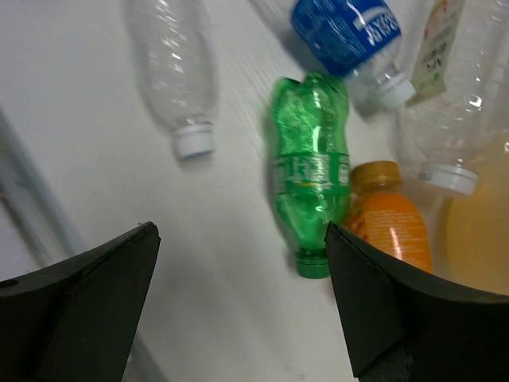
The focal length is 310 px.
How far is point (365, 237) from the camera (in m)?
0.23
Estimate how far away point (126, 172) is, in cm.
27.7
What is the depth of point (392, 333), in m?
0.08
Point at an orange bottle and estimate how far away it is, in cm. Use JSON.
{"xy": [384, 218], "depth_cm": 23.0}
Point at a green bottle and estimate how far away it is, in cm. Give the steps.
Location: (310, 109)
Endpoints: (309, 73), (314, 278)
Apparent size = sqrt((314 - 309)^2 + (278 - 73)^2) = 205 px
True size: about 16.2 cm
Distance = focal length * true size / apparent size = 310 * 16.2 / 205 = 24.5 cm
